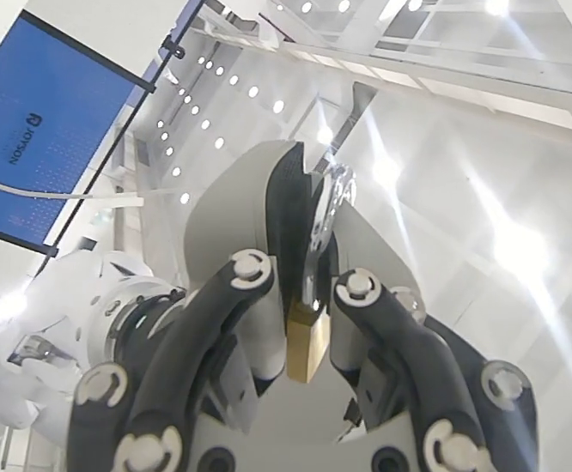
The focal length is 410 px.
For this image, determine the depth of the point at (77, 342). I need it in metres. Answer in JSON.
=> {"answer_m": 0.3}
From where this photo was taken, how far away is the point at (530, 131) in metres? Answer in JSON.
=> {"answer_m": 4.1}
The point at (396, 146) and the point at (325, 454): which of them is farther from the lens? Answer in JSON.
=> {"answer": "point at (396, 146)"}
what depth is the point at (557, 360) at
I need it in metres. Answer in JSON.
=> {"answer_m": 3.8}
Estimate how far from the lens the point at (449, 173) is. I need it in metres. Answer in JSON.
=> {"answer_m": 4.7}
